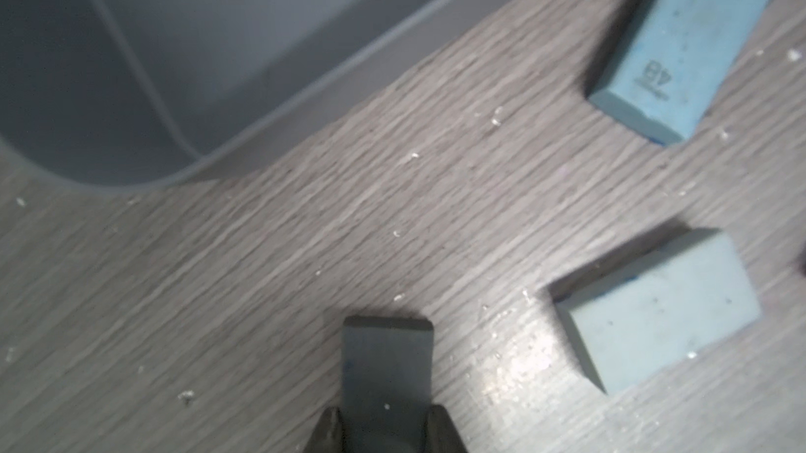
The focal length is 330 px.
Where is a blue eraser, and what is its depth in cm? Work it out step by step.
Pixel: (699, 12)
Opposite edges: (639, 8), (733, 61)
Size in pixels = sqrt((733 - 639)**2 + (61 - 8)**2) = 108 px
Physical size ~ 2.6 cm
Depth = focal length * physical size / size in pixels = 330 * 2.6 / 108 = 7.9 cm
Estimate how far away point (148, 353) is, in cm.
9.5
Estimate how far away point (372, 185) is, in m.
0.092
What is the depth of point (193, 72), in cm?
8.9
